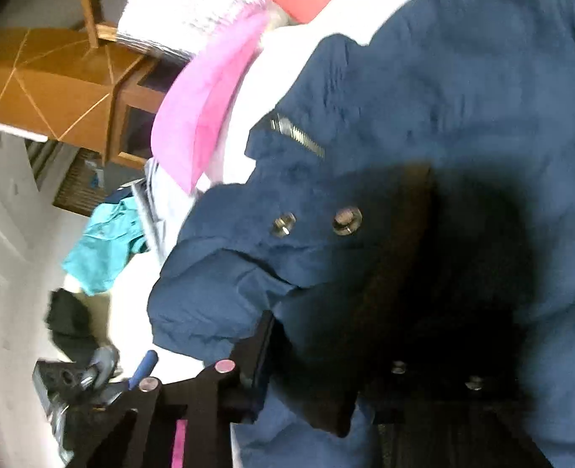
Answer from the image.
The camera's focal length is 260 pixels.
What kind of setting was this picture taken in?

It was taken indoors, in a room with wooden furniture in the background.

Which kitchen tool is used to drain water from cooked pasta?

A colander

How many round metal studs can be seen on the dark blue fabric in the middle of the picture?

Two

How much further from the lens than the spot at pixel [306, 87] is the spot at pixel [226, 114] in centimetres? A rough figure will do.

approx. 31 cm

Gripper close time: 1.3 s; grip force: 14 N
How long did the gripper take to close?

The gripper took 1.3 s to close.

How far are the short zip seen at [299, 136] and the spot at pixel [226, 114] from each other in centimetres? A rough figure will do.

approx. 38 cm

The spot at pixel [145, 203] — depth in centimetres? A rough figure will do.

approx. 69 cm

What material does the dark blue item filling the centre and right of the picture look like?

Denim

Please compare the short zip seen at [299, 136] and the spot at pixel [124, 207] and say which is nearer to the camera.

the short zip seen at [299, 136]

